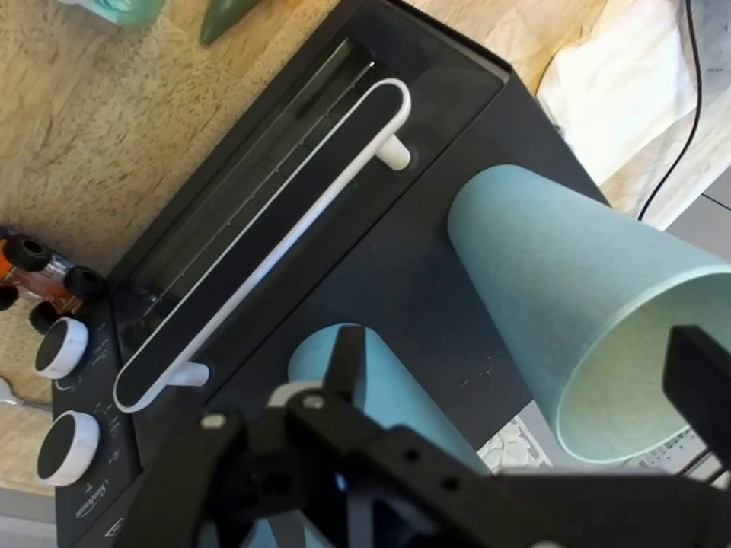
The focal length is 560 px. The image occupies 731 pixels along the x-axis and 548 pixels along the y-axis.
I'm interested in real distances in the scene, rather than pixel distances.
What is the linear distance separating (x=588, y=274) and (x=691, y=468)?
52.10 inches

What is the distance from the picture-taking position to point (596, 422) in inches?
8.63

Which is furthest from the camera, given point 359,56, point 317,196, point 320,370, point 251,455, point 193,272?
point 193,272

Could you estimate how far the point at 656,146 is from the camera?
56.8 cm

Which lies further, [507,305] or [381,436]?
[507,305]

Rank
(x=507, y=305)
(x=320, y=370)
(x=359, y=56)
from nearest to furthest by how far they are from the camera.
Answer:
1. (x=507, y=305)
2. (x=320, y=370)
3. (x=359, y=56)

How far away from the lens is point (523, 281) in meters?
0.208

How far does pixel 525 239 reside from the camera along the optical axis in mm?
218

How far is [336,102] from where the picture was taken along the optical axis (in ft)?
1.121

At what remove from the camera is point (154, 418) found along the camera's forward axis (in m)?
0.328

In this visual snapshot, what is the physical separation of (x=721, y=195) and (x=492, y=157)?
1.604 metres

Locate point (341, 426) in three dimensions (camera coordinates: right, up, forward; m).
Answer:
(-0.004, -0.029, 0.106)

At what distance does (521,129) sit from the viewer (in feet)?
0.892

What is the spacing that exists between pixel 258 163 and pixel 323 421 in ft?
0.934

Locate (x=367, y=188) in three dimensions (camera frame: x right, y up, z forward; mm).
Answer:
(1, 43, 283)

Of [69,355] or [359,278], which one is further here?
[69,355]

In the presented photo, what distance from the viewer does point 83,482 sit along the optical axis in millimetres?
340

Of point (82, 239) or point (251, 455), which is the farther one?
point (82, 239)

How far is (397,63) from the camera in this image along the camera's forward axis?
1.038ft

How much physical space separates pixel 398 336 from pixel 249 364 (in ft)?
0.271

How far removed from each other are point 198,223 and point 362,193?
5.89 inches

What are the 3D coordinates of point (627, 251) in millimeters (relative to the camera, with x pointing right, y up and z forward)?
(89, 8, 182)

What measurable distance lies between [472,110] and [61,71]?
28.0 cm
